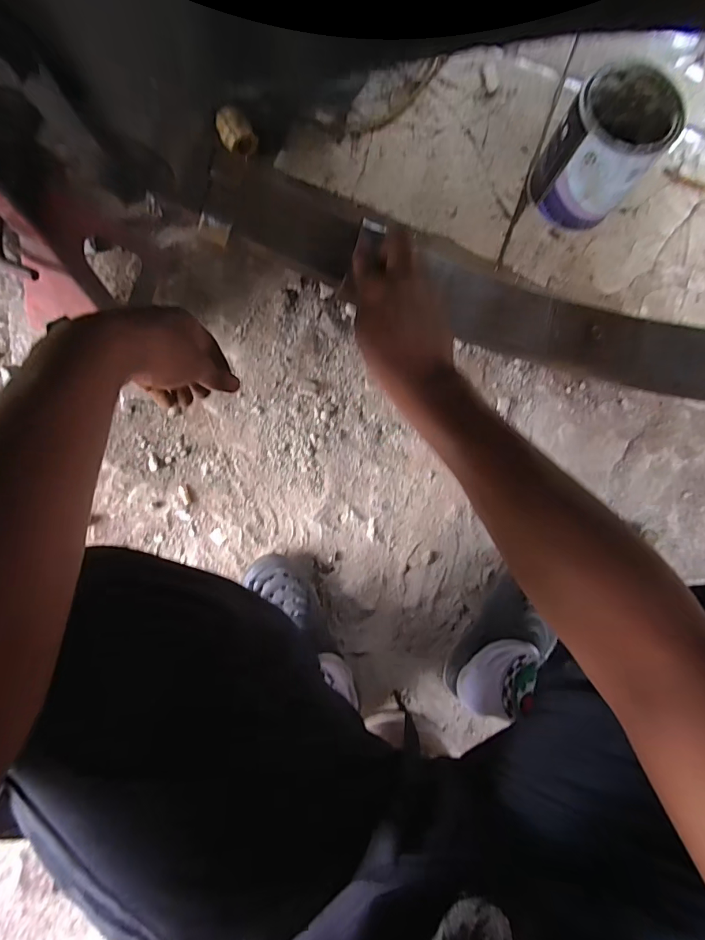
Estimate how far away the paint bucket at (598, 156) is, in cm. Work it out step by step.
Opposite edges: (665, 74), (539, 212)
Real span ≈ 28.4 cm
Span in the image = sqrt((665 - 539)^2 + (212 - 74)^2) = 187 px
Focal length ≈ 420 px
Depth = focal length * real span / span in the image = 420 * 28.4 / 187 = 63.8 cm
